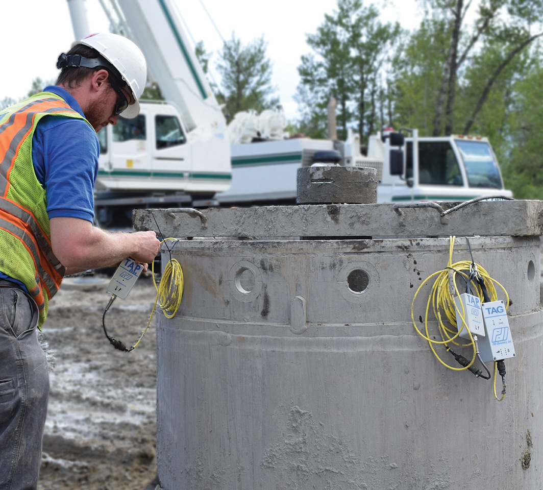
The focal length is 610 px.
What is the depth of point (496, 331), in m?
2.12
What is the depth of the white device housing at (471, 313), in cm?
206.8
